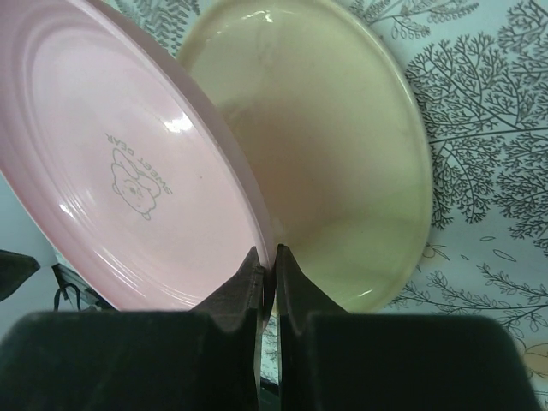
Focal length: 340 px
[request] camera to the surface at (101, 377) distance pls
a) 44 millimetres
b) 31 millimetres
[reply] b
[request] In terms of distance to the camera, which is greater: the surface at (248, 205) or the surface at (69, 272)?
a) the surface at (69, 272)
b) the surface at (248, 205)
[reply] a
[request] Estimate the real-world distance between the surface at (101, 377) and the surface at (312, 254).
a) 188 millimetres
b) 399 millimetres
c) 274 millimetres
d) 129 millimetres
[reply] a
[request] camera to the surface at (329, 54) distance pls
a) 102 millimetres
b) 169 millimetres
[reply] b
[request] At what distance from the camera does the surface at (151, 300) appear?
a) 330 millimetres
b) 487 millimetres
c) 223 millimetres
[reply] c
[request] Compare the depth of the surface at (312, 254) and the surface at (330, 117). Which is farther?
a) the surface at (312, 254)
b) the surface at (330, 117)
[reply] a
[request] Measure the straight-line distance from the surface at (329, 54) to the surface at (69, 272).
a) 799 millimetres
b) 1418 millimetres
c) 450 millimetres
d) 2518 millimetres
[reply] a
